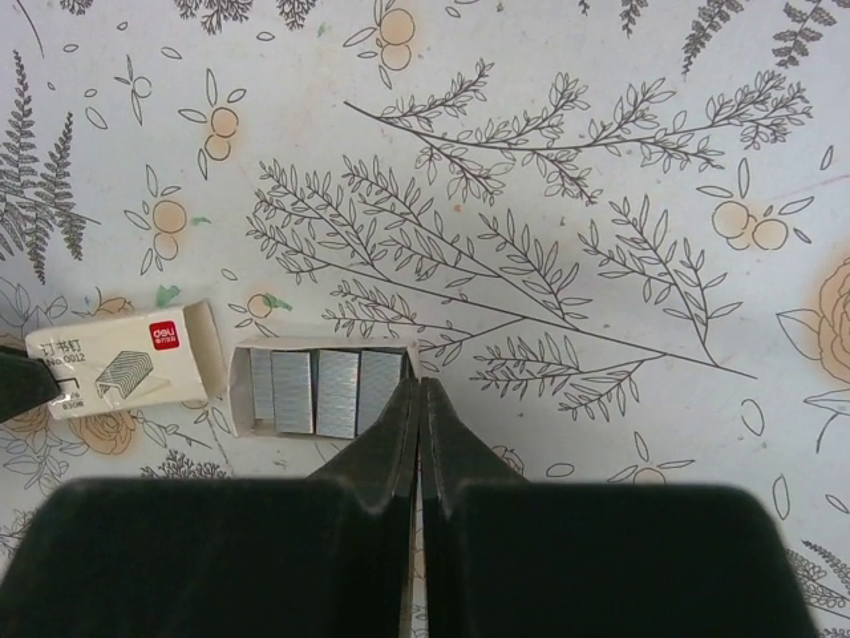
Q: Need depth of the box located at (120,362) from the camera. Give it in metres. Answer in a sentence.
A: That's 0.161 meters.
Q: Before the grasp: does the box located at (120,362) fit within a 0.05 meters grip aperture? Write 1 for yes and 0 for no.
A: 1
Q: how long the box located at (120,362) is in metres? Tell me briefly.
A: close to 0.053 meters
